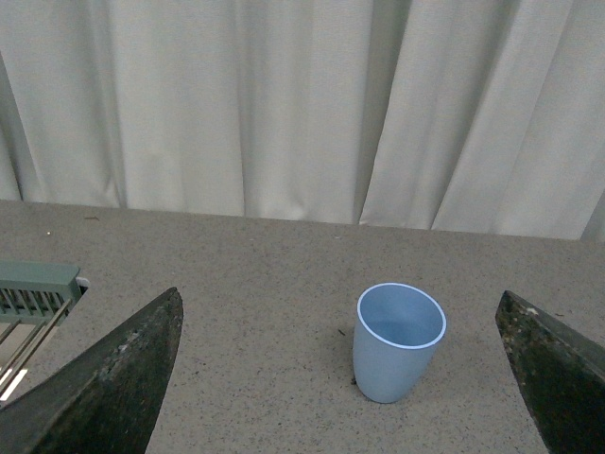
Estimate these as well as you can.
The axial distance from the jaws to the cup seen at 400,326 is 21 centimetres.
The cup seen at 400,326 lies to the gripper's right.
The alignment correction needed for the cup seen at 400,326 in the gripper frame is 9 centimetres to the right and 21 centimetres down.
